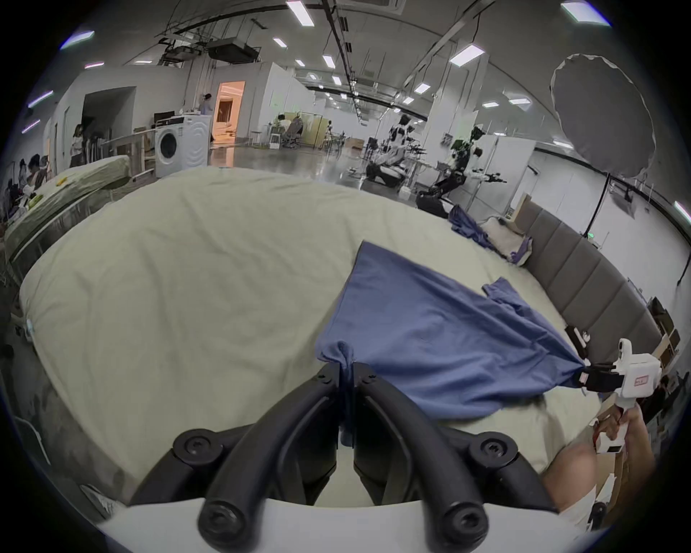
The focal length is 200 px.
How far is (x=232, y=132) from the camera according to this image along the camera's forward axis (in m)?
4.765

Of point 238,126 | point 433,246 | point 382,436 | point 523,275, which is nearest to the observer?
point 382,436

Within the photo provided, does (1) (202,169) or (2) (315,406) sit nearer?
(2) (315,406)

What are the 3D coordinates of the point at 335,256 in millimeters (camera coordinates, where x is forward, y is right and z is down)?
(441, -22, -46)

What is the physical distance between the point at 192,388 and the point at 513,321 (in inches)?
22.90

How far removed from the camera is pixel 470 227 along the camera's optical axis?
92.6 cm

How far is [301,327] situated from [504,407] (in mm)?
349

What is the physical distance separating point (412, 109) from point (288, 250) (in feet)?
25.515

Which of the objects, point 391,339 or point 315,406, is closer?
point 315,406

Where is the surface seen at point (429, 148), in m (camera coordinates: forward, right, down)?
(4.753, 2.383, -3.660)

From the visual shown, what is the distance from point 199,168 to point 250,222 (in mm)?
776

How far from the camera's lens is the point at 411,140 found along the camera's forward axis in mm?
3786

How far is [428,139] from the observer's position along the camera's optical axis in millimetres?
4654

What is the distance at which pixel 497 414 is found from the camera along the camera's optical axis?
0.209 meters

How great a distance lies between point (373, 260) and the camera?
440 millimetres

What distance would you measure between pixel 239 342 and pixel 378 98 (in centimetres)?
799.4

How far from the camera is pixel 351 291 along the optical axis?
355 millimetres

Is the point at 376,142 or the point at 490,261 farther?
the point at 376,142

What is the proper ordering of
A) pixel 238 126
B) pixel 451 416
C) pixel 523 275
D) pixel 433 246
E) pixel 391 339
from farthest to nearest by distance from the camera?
pixel 238 126
pixel 523 275
pixel 433 246
pixel 391 339
pixel 451 416

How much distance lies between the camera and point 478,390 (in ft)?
0.719

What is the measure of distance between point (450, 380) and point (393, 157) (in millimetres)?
4425

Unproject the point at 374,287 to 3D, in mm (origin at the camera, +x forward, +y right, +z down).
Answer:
(373, 54, 19)

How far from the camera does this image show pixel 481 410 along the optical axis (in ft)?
0.650
